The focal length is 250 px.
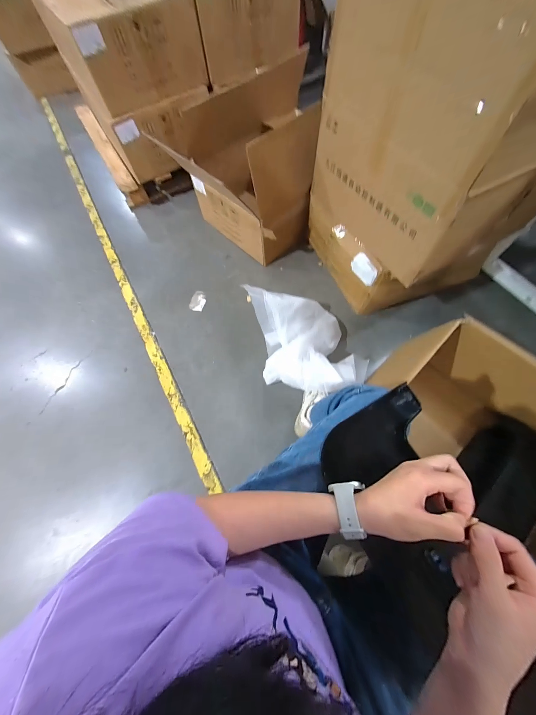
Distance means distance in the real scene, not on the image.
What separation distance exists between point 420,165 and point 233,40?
1118mm

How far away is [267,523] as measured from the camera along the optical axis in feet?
0.99

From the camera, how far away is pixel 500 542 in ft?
0.80

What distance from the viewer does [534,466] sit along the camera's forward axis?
759 millimetres

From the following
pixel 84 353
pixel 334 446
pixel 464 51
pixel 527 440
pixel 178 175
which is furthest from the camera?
pixel 178 175

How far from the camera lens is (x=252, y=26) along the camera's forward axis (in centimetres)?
103.4

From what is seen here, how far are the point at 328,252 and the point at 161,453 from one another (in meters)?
1.02

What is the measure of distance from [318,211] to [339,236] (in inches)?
6.36

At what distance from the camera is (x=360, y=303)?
1.01m

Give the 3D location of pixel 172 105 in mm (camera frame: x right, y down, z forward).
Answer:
(-413, -1091, 1083)

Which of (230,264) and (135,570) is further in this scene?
(230,264)

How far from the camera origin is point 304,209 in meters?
1.07

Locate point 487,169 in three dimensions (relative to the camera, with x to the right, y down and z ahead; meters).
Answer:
(0.425, -0.365, 0.485)

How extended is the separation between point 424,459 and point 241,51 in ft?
5.50

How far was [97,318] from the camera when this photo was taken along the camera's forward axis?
1.12m

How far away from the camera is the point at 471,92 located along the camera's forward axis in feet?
1.51

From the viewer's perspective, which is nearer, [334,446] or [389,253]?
[334,446]

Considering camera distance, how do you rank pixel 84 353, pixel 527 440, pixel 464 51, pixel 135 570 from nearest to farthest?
pixel 135 570
pixel 464 51
pixel 527 440
pixel 84 353

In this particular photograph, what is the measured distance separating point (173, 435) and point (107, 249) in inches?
40.94

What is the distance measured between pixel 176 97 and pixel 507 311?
5.414 ft

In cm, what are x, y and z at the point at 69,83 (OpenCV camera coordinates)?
(-134.9, -185.7, 169.5)

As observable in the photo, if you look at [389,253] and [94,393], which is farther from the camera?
[94,393]

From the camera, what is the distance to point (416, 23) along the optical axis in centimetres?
48.5
